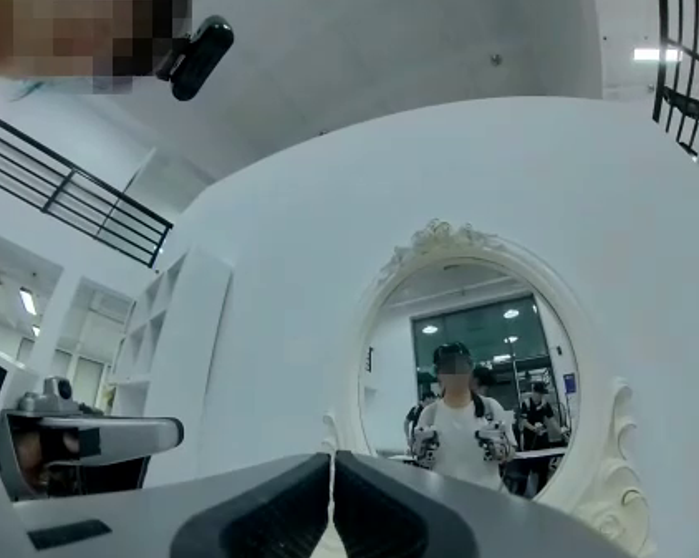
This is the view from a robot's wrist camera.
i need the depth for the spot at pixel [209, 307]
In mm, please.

The spot at pixel [209, 307] lies at roughly 1084 mm from the camera.

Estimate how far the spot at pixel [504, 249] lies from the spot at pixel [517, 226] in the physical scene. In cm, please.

The distance from the spot at pixel [517, 226] to the spot at pixel [504, 249] is 8.4 cm.

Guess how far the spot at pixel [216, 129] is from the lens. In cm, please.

The spot at pixel [216, 129] sits 429.3 cm from the camera.

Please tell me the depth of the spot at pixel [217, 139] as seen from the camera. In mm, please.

The spot at pixel [217, 139] lies at roughly 4452 mm from the camera.

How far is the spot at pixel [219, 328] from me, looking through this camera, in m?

The range from the camera to the spot at pixel [219, 328] is 1.071 m.

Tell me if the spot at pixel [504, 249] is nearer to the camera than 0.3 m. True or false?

false

